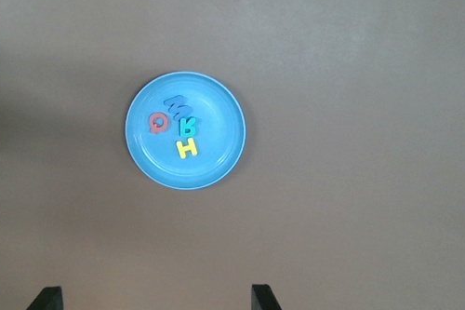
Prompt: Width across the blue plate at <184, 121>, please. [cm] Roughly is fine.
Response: approximately 20 centimeters

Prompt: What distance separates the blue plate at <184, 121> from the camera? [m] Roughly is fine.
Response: approximately 0.60 meters

